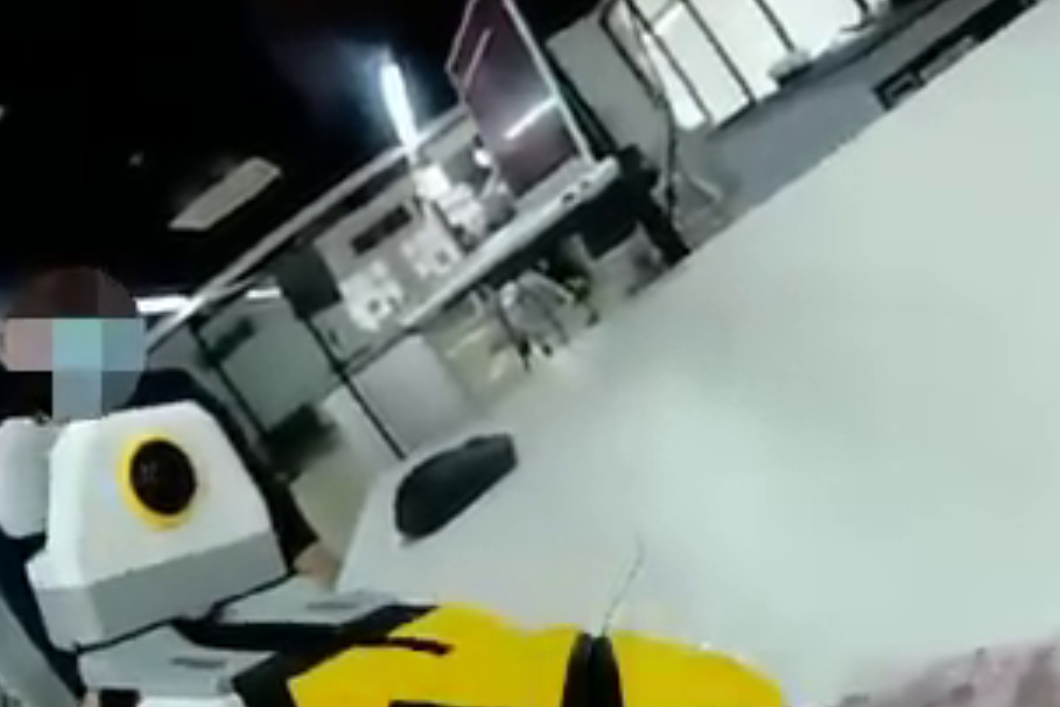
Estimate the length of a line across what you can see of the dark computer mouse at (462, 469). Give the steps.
Actual span: about 9.8 cm
Opposite edges: (396, 523), (505, 435)
Span in the image = sqrt((505 - 396)^2 + (523 - 435)^2) = 140 px
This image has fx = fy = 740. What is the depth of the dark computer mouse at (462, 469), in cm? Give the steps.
Distance from the camera = focal length * actual span / span in the image = 740 * 9.8 / 140 = 51.8 cm
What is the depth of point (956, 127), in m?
0.577
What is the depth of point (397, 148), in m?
5.287
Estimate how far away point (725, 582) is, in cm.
22.8
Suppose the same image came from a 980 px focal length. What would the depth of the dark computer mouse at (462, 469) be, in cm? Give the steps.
Distance from the camera = focal length * actual span / span in the image = 980 * 9.8 / 140 = 68.6 cm
